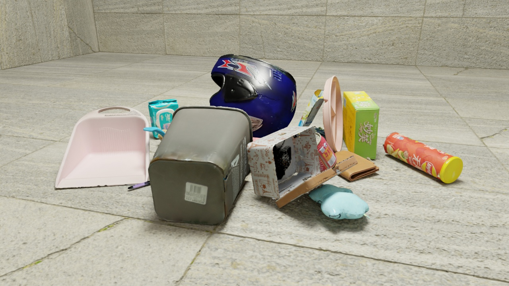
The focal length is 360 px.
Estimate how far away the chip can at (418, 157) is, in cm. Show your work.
Edges: (384, 143), (460, 173)
Real size across the line of sight: about 22.4 cm
Size in the image = sqrt((460 - 384)^2 + (173 - 143)^2) = 82 px
Distance from the camera = focal length * real size / size in the image = 360 * 22.4 / 82 = 98.3 cm
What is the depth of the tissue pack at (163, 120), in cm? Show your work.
Edges: (158, 100), (158, 138)
Real size across the line of sight: about 12.8 cm
Size in the image = 138 - 100 = 38 px
Distance from the camera = focal length * real size / size in the image = 360 * 12.8 / 38 = 121.3 cm
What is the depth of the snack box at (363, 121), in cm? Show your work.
Edges: (363, 91), (363, 157)
Real size across the line of sight: about 20.3 cm
Size in the image = 157 - 91 = 66 px
Distance from the camera = focal length * real size / size in the image = 360 * 20.3 / 66 = 110.7 cm
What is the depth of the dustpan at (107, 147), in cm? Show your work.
Edges: (61, 163), (149, 163)
Real size across the line of sight: about 23.7 cm
Size in the image = 149 - 61 = 88 px
Distance from the camera = focal length * real size / size in the image = 360 * 23.7 / 88 = 97.0 cm
